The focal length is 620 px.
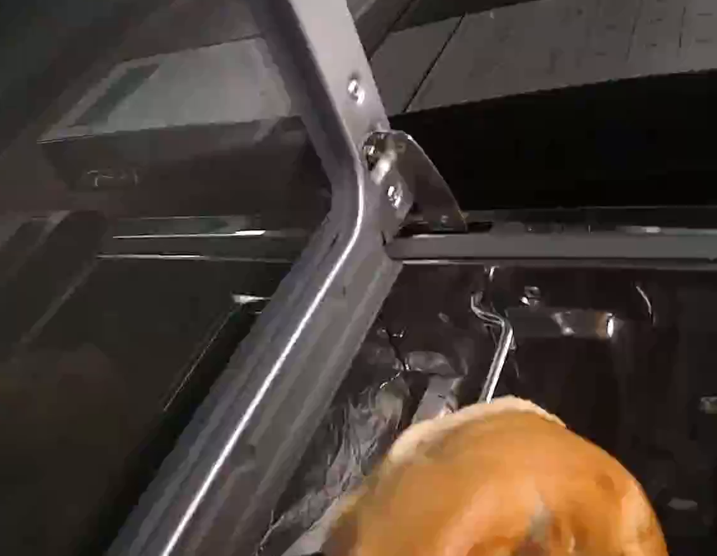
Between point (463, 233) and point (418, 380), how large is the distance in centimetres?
6.3

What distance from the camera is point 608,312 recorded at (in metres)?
0.196

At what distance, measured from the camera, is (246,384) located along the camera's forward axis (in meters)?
0.168

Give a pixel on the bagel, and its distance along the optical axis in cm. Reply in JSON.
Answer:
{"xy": [530, 515], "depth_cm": 10.4}

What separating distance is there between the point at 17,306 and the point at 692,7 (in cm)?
25.2

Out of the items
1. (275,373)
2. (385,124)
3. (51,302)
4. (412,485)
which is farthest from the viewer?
(385,124)

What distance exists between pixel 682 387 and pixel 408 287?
0.101 metres

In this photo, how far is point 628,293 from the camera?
18.9 centimetres

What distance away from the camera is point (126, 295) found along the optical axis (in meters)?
0.219

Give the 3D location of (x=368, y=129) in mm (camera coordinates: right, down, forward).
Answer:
(3, -49, 209)

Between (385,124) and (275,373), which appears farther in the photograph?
(385,124)

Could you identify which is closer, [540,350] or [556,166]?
[540,350]

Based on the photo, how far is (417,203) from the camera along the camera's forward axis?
0.226 meters

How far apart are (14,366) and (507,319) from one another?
158 millimetres

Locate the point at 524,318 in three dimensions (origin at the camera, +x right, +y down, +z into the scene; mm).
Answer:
(55, 12, 204)

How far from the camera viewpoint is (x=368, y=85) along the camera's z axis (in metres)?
0.207

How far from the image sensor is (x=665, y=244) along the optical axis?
0.181 meters

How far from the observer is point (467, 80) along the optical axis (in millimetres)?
249
